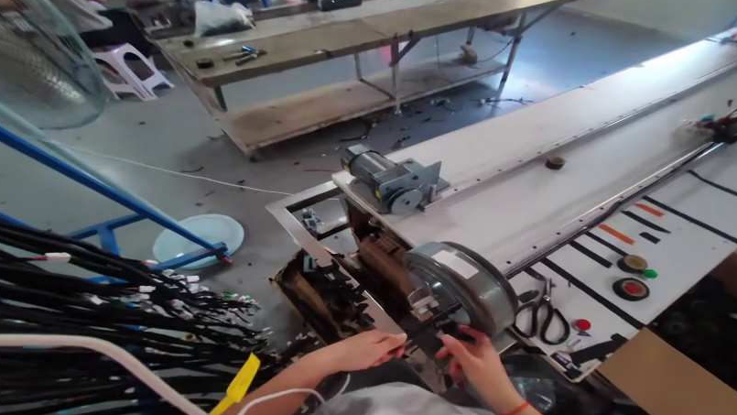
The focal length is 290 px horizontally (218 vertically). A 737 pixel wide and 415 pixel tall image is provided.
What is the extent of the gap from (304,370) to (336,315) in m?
0.721

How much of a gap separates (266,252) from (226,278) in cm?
27.5

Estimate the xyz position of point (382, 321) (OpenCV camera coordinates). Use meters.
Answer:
(0.025, 0.291, 0.521)

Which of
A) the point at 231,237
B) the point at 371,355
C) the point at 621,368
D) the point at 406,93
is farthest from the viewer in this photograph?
the point at 406,93

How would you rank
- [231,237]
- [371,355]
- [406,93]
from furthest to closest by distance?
[406,93], [231,237], [371,355]

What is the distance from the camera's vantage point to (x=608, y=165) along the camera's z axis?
0.794m

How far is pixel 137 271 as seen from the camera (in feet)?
2.181

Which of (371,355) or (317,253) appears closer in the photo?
(371,355)

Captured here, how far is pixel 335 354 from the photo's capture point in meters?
0.330

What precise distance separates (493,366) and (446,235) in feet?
1.227

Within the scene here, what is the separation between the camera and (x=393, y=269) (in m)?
0.855

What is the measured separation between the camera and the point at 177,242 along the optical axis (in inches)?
74.55

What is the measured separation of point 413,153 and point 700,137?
0.901m

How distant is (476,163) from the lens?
32.11 inches

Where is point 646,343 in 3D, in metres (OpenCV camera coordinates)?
(0.617, 0.390, 0.521)

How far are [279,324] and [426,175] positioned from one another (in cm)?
129.9

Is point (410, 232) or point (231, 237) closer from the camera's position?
point (410, 232)

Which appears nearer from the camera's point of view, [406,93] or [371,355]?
[371,355]

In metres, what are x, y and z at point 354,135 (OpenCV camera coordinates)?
(-0.091, -0.709, 2.452)

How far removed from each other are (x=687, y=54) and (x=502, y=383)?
5.998 feet

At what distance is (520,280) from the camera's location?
0.555 meters

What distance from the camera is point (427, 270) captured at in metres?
0.437

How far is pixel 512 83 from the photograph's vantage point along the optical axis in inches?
107.47
